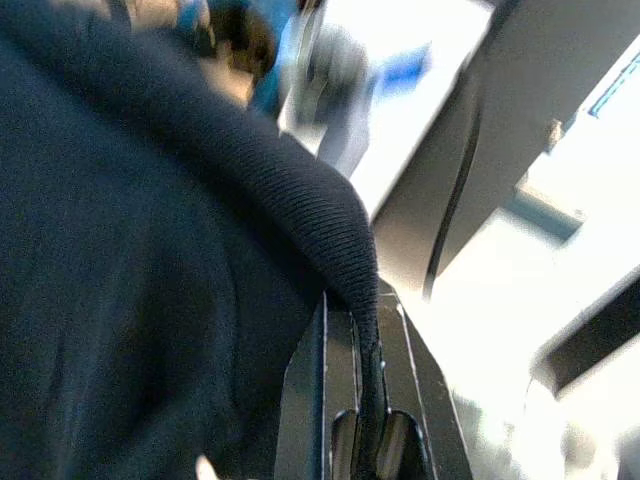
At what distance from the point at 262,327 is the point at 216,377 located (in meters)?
0.017

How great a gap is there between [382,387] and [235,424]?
48 mm

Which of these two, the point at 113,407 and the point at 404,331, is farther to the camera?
the point at 113,407

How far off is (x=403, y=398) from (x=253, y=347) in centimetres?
4.5

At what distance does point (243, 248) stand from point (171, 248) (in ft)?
0.061

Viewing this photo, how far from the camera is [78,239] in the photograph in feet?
0.327

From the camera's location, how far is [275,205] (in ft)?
0.269

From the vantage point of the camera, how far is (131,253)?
0.330 feet

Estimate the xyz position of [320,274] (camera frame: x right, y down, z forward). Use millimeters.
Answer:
(0, 7, 86)

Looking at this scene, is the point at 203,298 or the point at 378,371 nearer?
the point at 378,371

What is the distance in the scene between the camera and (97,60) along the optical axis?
0.090 meters

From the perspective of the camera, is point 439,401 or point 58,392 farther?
point 58,392

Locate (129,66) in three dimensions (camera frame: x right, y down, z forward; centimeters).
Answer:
(-4.3, -3.9, 9.0)

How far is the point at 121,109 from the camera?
0.300ft

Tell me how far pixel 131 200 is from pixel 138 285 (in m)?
0.022

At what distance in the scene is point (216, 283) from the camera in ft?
0.332

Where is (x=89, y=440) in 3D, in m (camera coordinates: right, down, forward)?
(-0.060, 0.052, 0.104)

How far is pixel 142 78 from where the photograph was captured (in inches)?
3.52

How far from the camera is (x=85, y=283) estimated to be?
10.2 cm

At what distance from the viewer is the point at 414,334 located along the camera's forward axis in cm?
7.2

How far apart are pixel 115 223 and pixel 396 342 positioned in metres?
0.073
